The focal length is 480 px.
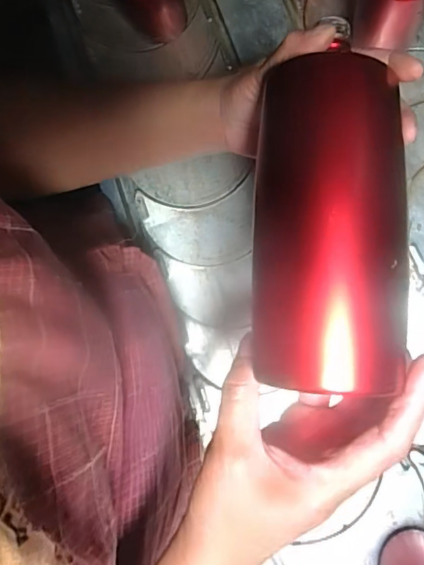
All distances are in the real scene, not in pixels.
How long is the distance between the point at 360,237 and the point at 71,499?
0.209 meters

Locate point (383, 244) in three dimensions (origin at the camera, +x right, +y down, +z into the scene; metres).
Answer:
(0.114, -0.026, 0.316)

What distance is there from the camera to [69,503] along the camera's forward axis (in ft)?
0.885

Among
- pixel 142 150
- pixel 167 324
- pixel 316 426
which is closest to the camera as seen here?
pixel 316 426

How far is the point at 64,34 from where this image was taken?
61.1 cm

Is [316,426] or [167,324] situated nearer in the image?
[316,426]

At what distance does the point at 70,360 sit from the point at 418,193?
46.0 cm

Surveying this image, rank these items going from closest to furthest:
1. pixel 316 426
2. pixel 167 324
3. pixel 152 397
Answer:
pixel 316 426, pixel 152 397, pixel 167 324

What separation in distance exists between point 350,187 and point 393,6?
264 mm

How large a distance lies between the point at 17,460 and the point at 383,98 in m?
0.256

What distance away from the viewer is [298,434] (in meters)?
0.301

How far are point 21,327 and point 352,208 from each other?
7.86 inches

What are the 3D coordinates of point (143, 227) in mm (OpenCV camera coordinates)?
(-83, -74, 618)

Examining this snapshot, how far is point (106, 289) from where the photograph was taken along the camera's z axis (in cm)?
40.9

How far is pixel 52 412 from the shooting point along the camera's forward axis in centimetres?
26.8

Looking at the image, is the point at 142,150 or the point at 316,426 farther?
the point at 142,150

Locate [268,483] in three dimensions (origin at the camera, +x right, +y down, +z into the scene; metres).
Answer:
(0.029, 0.090, 0.266)

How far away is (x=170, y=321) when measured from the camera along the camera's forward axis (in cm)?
51.7

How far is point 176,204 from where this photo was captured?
615 millimetres

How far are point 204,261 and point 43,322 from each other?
358mm

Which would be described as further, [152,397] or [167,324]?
[167,324]

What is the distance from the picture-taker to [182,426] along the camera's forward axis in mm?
482

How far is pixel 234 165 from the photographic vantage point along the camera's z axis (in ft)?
1.972
